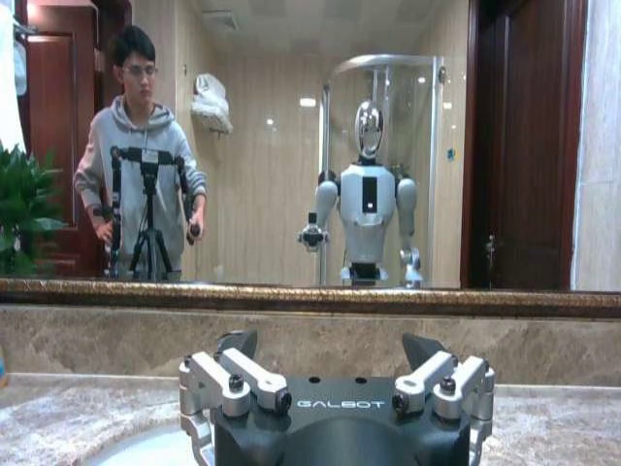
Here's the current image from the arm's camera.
the depth at point (x=206, y=19)?
[A] 7.2 ft [B] 12.9 ft
Answer: A
Tell me the distance from the camera to point (x=458, y=323).
[A] 1.2 ft [B] 0.7 ft [C] 2.0 ft [D] 0.4 ft
Answer: C
Point (x=291, y=205): less than 10 ft from camera?
[A] No [B] Yes
Answer: B
please estimate depth for point (x=408, y=92)
[A] 3.2 ft [B] 4.7 ft [C] 7.0 ft [D] 10.4 ft
Answer: C
Is point (x=297, y=182) nearer to the point the photo was taken from than point (x=64, y=339)?
[A] No [B] Yes
Answer: A
Please tell me the depth of point (x=294, y=355) as seen from the camera.
[A] 4.4 ft [B] 2.0 ft
Answer: B
I'm wondering how far point (x=206, y=19) is from point (x=291, y=205).
[A] 3.7 ft [B] 2.2 ft
Answer: A
